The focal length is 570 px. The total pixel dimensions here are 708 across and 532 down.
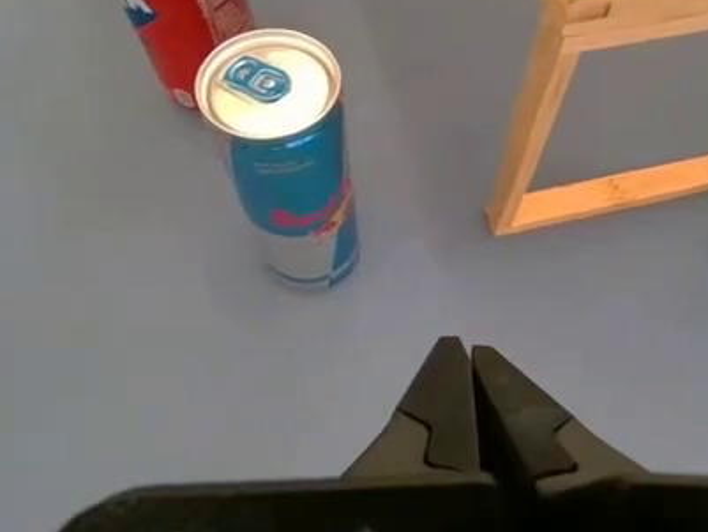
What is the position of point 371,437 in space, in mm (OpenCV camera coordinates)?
(9, 85, 282)

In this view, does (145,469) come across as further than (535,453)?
Yes

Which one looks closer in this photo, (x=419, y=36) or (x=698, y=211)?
(x=698, y=211)

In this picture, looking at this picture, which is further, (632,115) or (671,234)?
(632,115)

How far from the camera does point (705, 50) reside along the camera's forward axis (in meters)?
0.383

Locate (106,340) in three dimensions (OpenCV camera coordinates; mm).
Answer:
(-128, 39, 312)

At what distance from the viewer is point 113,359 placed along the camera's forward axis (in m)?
0.308

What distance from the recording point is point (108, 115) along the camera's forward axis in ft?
1.241

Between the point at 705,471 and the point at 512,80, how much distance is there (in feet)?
0.862

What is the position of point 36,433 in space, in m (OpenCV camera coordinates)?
(-0.153, 0.081, 0.292)

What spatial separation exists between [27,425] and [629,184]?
1.145ft

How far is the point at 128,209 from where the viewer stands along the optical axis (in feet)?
1.141

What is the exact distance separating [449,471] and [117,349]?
0.284 m

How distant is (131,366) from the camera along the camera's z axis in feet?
1.001

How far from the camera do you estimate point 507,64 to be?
1.260ft

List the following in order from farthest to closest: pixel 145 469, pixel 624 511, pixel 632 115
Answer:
pixel 632 115 → pixel 145 469 → pixel 624 511

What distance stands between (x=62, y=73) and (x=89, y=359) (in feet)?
0.665

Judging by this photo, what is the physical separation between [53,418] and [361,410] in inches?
5.93

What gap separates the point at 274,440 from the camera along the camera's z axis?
28.4 cm

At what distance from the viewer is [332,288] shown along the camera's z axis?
319 mm

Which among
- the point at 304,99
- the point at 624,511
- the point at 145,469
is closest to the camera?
the point at 624,511

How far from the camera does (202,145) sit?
1.198 feet
